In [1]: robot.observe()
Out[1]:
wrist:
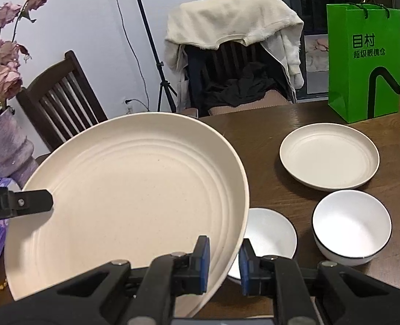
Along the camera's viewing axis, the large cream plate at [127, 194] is 195 mm out.
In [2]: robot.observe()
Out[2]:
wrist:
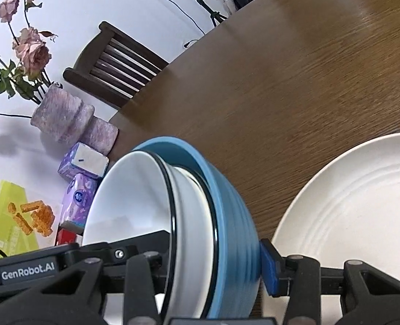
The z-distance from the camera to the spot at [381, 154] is 170 mm.
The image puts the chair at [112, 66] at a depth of 1038 mm.
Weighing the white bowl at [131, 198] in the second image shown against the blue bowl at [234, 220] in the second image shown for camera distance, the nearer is the blue bowl.
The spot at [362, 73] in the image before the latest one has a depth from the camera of 506 mm.
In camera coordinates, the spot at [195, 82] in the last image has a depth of 540 mm.
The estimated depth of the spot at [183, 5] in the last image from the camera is 1517 mm.
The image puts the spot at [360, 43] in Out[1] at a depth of 467 mm.
